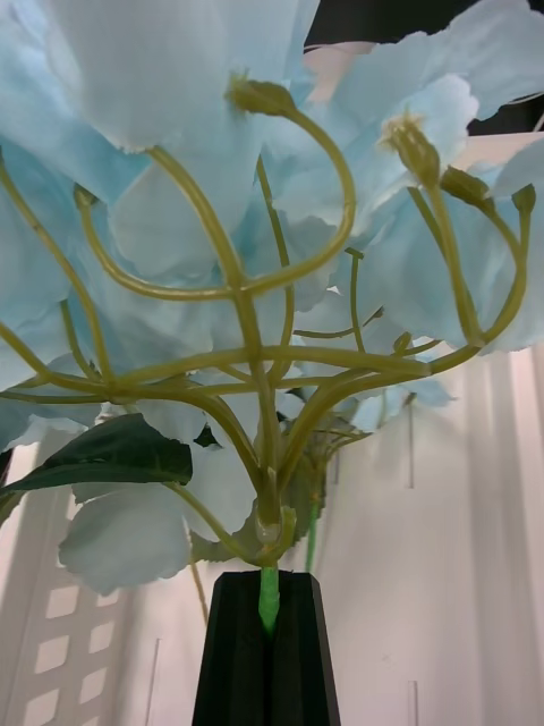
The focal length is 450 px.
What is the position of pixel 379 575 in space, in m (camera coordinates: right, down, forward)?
(0.066, 0.128, 0.266)

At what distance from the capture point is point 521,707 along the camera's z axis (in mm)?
226

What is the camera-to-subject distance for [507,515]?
10.06 inches

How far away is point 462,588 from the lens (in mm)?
255

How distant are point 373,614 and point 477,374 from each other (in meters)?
0.164

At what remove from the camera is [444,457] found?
0.281m

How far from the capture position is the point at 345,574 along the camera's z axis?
27.1cm

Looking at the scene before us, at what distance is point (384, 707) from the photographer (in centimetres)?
24.4

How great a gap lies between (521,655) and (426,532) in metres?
0.073

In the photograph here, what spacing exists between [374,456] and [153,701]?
8.07 inches

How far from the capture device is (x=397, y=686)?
0.806 feet

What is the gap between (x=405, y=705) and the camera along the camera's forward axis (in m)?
0.242

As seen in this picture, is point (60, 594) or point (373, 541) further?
point (373, 541)

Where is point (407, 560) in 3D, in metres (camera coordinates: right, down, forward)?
(0.083, 0.119, 0.266)

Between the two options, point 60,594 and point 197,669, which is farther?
point 197,669

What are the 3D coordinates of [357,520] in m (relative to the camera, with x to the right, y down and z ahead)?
(0.055, 0.099, 0.279)

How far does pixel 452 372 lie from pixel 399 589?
0.462ft

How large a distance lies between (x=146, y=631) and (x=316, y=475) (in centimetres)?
15.1

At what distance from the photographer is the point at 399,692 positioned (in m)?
0.244

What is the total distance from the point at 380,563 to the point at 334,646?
0.054 metres
